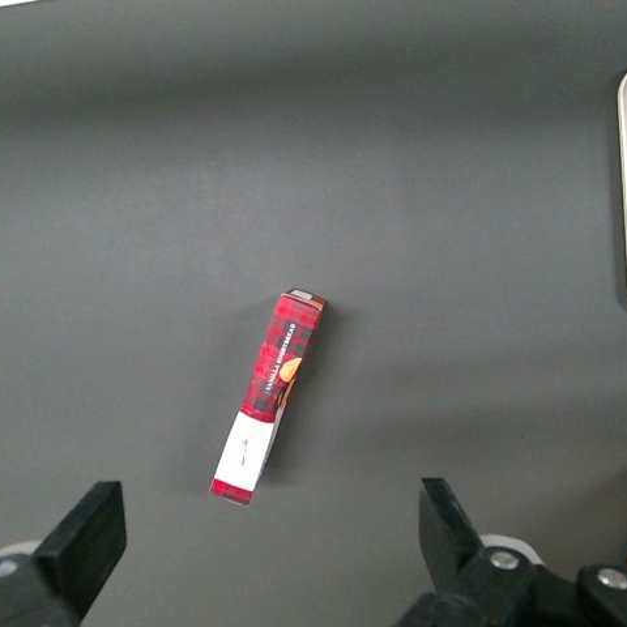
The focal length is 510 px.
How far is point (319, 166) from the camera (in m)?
0.542
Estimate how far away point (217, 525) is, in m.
0.590
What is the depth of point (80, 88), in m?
0.544
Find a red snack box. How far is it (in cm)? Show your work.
Pixel: (297, 314)
Endpoints: (227, 497), (305, 292)
Size in the image = √((305 - 227)² + (497 - 292)²) = 219 px
Actual size ≈ 22.2 cm
Depth = focal length × actual size / size in the image = 510 × 22.2 / 219 = 51.7 cm
